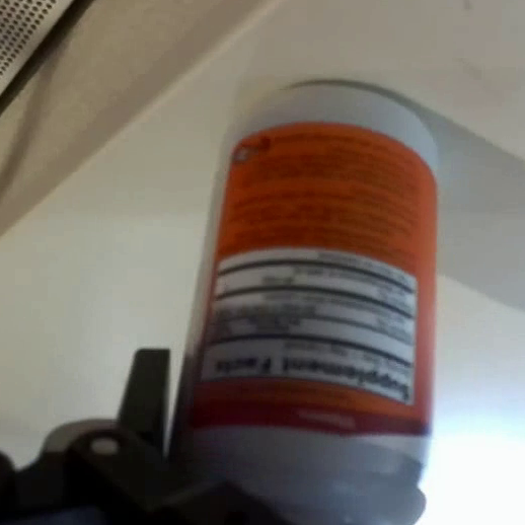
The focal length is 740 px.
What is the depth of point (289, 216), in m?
0.145
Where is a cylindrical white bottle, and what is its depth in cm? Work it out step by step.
Position in the image: (311, 336)
Opposite edges: (197, 301), (434, 320)
Size in pixels = √((434 - 197)² + (320 - 301)²) = 238 px
True size ≈ 4.7 cm
Distance = focal length × true size / size in pixels = 740 × 4.7 / 238 = 14.6 cm
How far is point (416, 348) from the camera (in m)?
0.142
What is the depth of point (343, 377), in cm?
13.1
